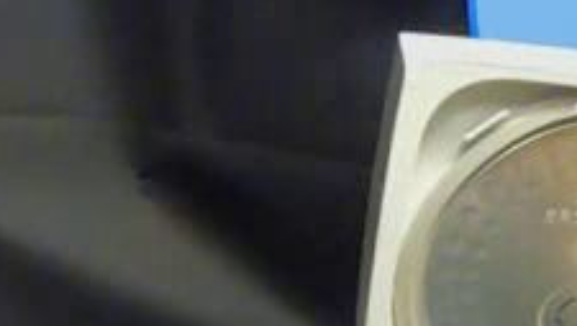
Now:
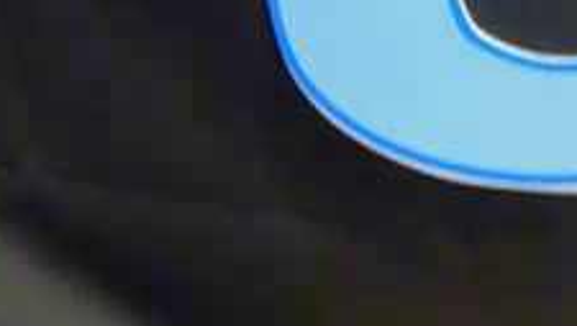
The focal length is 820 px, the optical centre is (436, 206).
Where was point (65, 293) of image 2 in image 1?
[201, 245]
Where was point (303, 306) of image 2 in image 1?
hidden
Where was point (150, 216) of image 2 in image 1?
[312, 175]
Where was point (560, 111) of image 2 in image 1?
out of view
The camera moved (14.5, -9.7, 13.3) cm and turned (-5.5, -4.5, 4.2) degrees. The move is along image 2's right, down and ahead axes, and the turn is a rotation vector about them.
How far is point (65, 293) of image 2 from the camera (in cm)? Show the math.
Match in image 1: (201, 245)
Lens distortion: too large to triangulate
Depth ≈ 61.8 cm
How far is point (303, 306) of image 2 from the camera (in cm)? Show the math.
Match in image 1: hidden, so can't triangulate
Depth ≈ 55.2 cm
